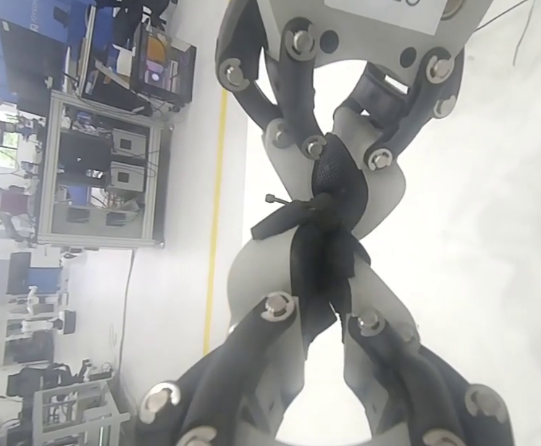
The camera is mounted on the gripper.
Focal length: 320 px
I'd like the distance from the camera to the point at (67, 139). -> 3.19 metres
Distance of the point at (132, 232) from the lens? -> 3.25 metres
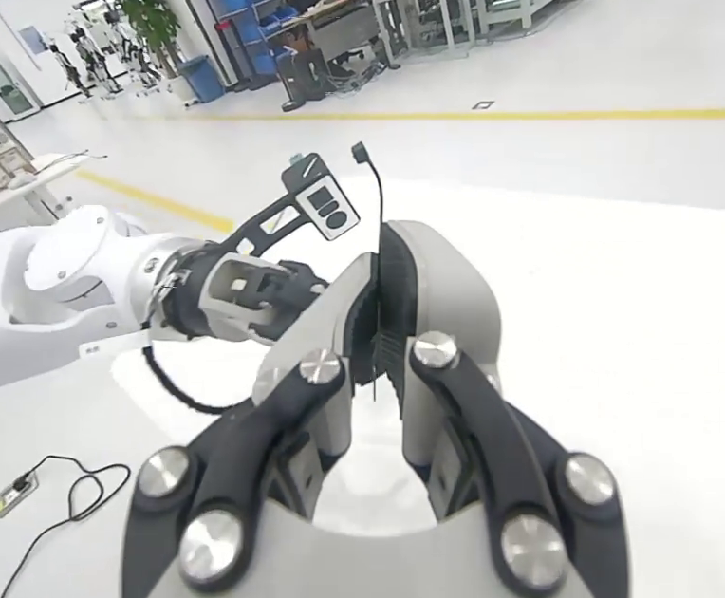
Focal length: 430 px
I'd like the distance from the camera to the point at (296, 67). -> 3.86 metres
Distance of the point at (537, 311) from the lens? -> 0.49 metres
